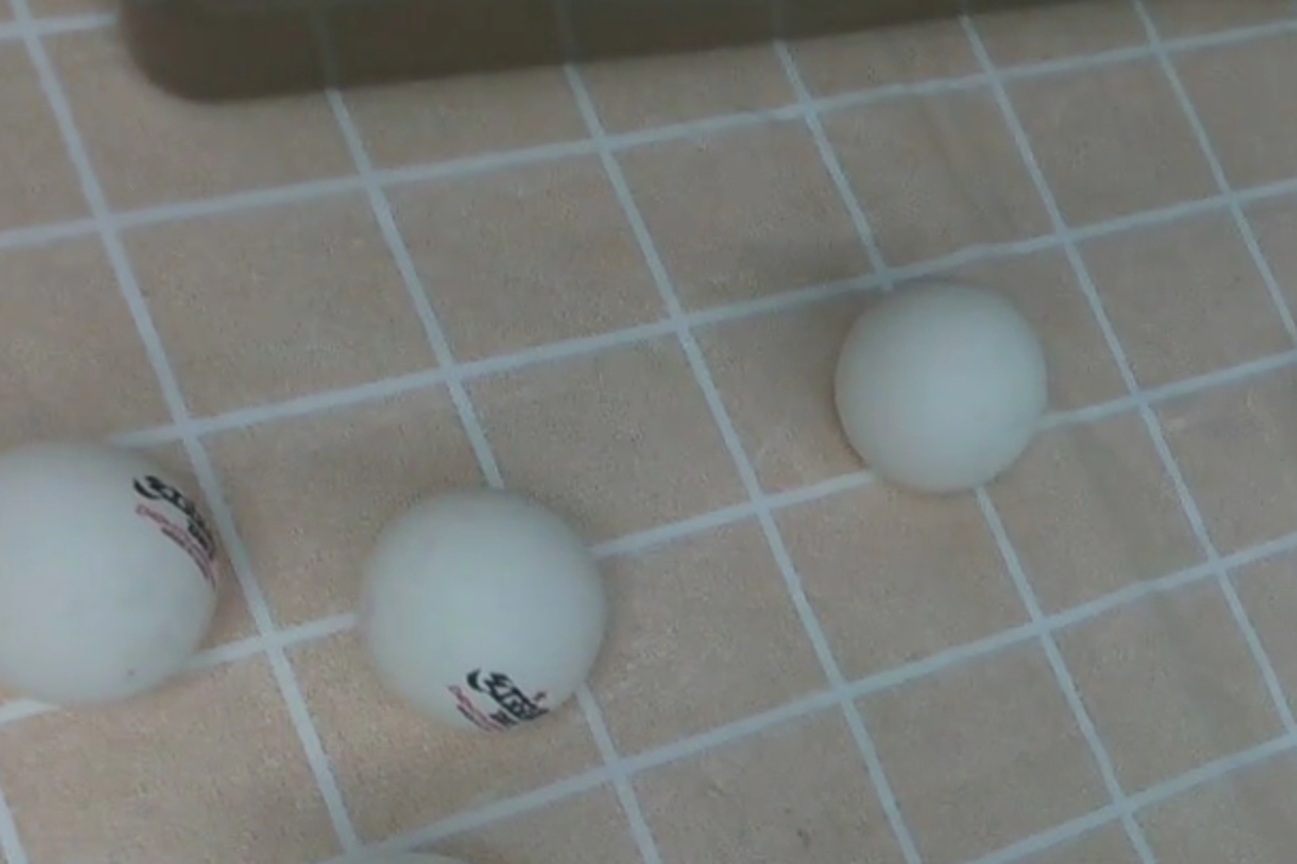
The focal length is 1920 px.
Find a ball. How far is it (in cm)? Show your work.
Location: (75, 555)
Edge pixels: (49, 700), (95, 444)
Size in pixels = sqrt((95 - 49)^2 + (700 - 444)^2) = 260 px
Real size: about 3.9 cm
Distance from the camera = focal length * real size / size in pixels = 1920 * 3.9 / 260 = 28.8 cm
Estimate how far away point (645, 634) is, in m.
0.353
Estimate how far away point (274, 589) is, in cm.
32.9
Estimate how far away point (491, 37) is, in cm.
35.6
